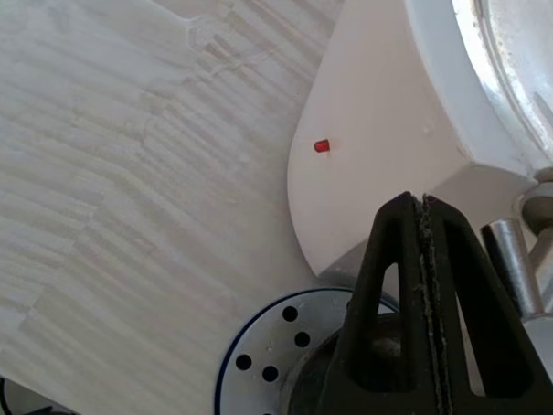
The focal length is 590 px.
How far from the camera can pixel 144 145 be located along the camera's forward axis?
0.366m

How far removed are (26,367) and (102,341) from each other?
4.0cm

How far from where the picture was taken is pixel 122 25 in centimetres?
38.4

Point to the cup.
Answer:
[324, 377]

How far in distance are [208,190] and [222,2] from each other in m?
0.127

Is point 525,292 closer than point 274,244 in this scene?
Yes

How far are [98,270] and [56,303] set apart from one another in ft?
0.091

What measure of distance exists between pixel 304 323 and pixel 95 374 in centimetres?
11.8

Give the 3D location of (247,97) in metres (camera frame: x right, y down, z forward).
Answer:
(-0.017, -0.069, 0.380)

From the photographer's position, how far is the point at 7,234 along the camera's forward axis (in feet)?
1.133

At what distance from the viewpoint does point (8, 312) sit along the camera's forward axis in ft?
1.102

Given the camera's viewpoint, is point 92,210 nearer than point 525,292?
No

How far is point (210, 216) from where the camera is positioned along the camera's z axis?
0.359m

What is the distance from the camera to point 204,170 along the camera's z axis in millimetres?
366

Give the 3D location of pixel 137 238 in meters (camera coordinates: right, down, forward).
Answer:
(-0.078, 0.018, 0.352)

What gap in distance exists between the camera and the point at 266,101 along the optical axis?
0.381 metres

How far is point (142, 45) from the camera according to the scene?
15.05 inches

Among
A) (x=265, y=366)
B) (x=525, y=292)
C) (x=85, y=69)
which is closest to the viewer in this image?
(x=525, y=292)
